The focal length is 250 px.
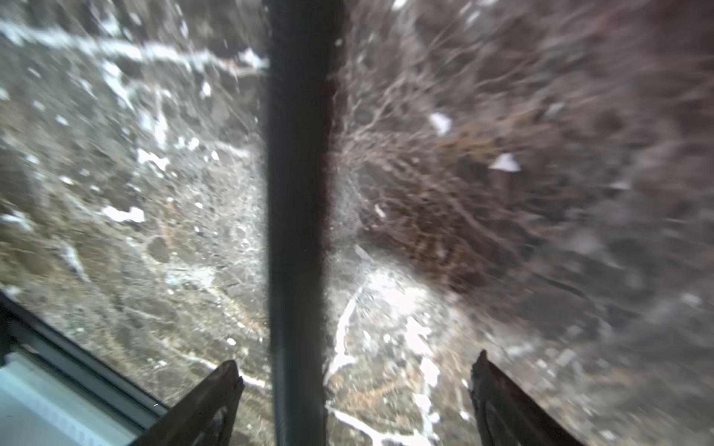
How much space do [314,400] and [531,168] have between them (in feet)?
0.544

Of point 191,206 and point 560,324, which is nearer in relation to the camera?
point 560,324

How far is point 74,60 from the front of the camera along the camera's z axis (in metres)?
0.124

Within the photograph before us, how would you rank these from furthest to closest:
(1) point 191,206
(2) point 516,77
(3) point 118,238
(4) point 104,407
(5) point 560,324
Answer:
(4) point 104,407 > (3) point 118,238 > (1) point 191,206 > (5) point 560,324 > (2) point 516,77

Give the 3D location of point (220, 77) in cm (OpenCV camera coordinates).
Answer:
(-5.8, -6.2, 11.0)

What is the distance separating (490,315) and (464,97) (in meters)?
0.087

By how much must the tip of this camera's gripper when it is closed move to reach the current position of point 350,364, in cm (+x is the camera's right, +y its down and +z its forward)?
(-0.2, 2.1, 4.7)

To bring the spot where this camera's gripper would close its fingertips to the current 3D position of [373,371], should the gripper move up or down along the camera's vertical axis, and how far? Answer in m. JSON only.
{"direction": "down", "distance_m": 0.024}

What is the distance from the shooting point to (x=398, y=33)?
3.55 inches

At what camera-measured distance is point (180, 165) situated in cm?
12.9

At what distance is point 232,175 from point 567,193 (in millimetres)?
142

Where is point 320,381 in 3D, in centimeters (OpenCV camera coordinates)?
(-2.0, 8.7, 15.2)

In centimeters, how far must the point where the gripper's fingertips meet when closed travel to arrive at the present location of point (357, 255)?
4.6

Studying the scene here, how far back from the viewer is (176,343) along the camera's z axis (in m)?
0.173

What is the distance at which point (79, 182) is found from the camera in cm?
14.9

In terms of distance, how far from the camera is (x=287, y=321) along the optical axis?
5.66 inches

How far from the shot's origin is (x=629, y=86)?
3.15 inches

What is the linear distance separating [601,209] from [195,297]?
204mm

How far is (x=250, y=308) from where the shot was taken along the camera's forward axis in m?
0.147

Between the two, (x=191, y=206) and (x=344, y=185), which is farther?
(x=191, y=206)

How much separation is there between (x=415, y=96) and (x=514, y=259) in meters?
0.074

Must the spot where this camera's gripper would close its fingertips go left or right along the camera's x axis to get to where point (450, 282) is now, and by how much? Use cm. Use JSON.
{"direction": "right", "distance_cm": 4.4}

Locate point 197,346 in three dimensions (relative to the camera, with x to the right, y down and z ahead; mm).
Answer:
(-105, 75, 169)

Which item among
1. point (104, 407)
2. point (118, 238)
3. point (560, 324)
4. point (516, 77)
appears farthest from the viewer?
point (104, 407)

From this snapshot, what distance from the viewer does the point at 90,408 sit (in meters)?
0.220

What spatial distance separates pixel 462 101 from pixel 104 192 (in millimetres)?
195

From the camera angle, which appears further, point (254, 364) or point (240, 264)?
point (254, 364)
